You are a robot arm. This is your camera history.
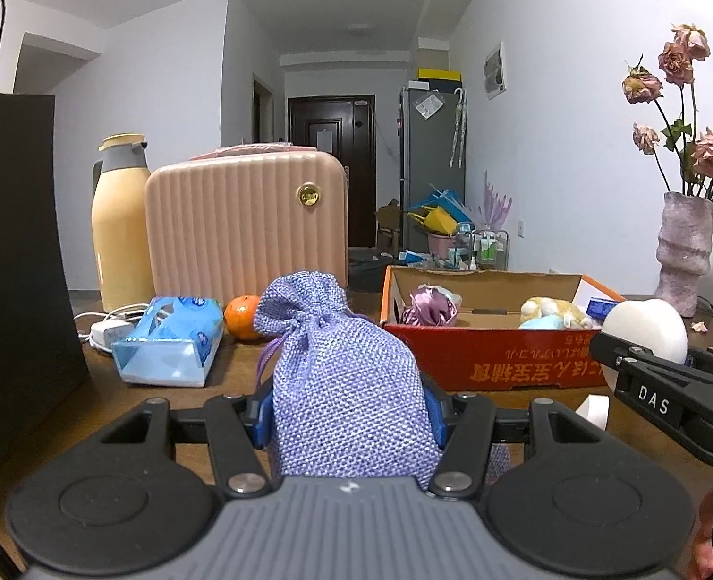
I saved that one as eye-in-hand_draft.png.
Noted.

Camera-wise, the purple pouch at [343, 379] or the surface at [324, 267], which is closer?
The purple pouch at [343, 379].
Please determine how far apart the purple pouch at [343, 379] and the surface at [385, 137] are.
4808 millimetres.
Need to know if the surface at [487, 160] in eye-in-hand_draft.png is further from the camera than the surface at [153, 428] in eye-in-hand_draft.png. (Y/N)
Y.
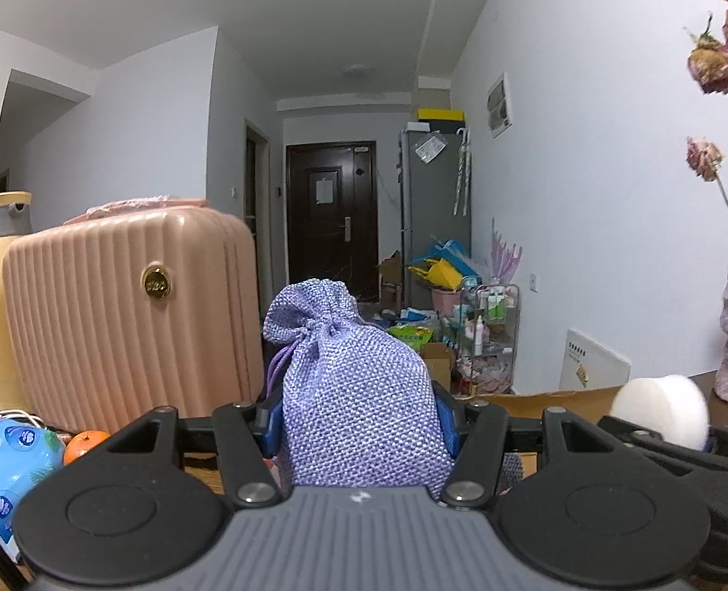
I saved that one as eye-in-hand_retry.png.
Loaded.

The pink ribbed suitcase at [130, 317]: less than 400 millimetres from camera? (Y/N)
Y.
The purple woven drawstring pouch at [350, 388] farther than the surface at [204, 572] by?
77 millimetres.
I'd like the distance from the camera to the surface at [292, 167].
4424 millimetres.
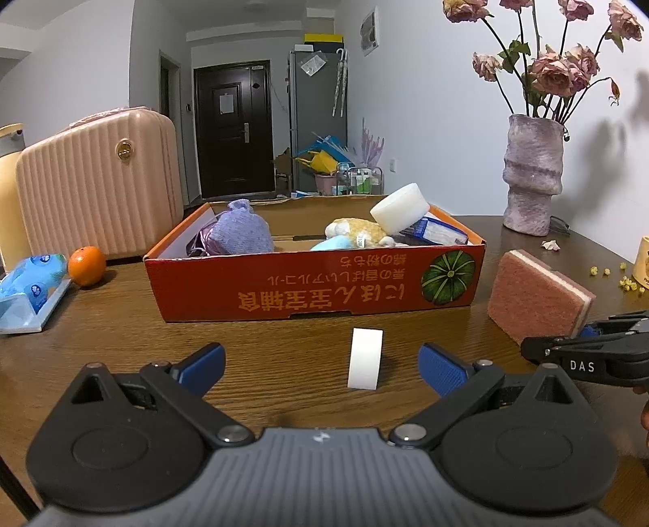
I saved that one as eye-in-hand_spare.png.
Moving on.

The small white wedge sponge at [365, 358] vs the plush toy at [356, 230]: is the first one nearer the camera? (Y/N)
Y.
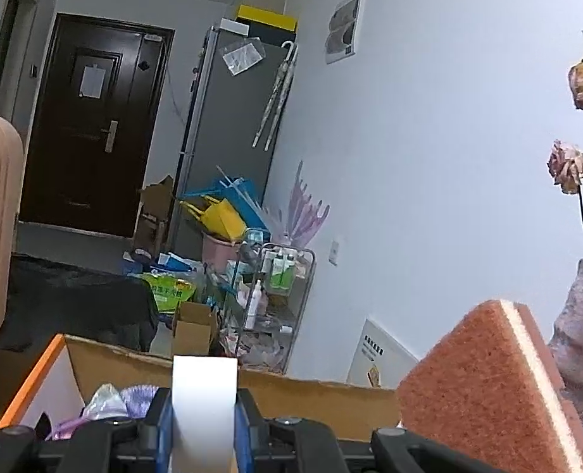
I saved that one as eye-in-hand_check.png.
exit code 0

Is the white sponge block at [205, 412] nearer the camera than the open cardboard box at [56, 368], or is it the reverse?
The white sponge block.
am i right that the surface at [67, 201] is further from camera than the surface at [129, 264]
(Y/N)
Y.
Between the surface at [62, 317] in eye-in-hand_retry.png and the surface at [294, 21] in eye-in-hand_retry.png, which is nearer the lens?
The surface at [62, 317] in eye-in-hand_retry.png.
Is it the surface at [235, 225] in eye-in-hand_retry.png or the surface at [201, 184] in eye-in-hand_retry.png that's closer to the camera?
The surface at [235, 225] in eye-in-hand_retry.png.
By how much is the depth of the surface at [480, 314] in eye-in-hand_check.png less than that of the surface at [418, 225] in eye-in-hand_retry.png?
2617 millimetres.
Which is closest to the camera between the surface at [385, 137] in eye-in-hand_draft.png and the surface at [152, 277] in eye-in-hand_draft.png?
The surface at [152, 277] in eye-in-hand_draft.png.
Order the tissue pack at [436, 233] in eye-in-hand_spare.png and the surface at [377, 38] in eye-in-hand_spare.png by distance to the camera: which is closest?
The tissue pack at [436, 233] in eye-in-hand_spare.png.
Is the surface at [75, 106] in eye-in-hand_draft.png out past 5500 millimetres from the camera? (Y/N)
N.
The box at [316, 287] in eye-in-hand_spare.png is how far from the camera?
270 millimetres.
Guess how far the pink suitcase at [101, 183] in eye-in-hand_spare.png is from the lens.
352 millimetres.
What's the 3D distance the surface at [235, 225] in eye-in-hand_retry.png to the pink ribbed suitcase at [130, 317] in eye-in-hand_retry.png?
136 millimetres.
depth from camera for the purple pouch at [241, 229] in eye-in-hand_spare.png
285 millimetres.
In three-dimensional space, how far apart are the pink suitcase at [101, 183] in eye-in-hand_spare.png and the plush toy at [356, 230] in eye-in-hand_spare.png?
381 millimetres.
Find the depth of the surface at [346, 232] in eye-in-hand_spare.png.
315 millimetres.
